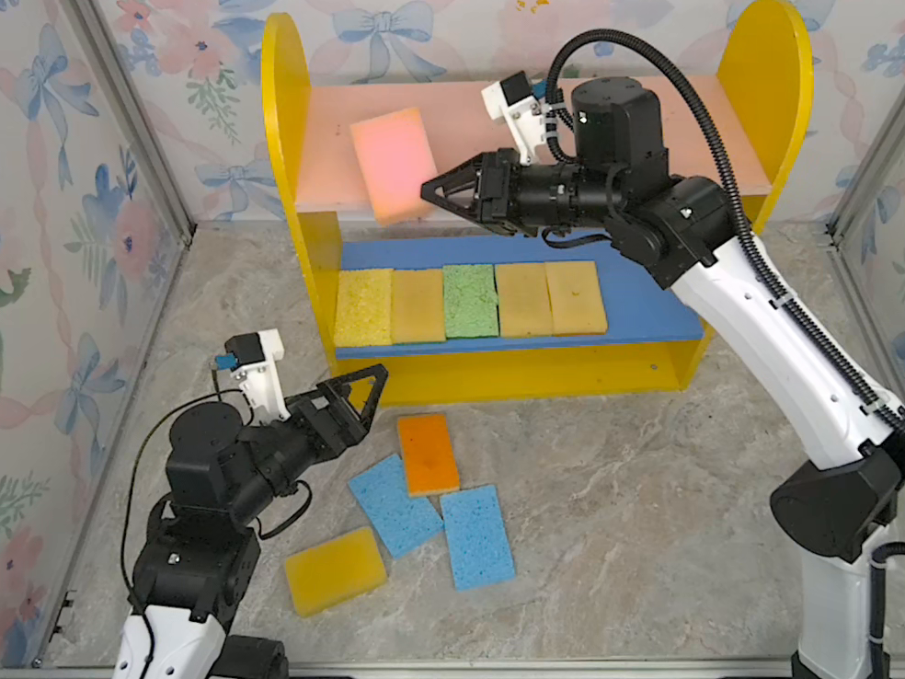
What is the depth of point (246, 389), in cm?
65.1
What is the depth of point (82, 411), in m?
0.952
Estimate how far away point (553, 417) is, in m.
0.996
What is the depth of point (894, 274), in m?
1.123
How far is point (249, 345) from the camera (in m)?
0.654
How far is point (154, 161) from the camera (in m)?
1.125
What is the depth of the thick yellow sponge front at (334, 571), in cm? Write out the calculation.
Actual size ≈ 11.9 cm
Edge pixels: (287, 587), (382, 555)
Size in the image = √((382 − 287)² + (587 − 555)²) = 100 px
Focal length ≈ 690 px
Depth = focal length × actual size ÷ size in the image = 690 × 11.9 ÷ 100 = 82.1 cm
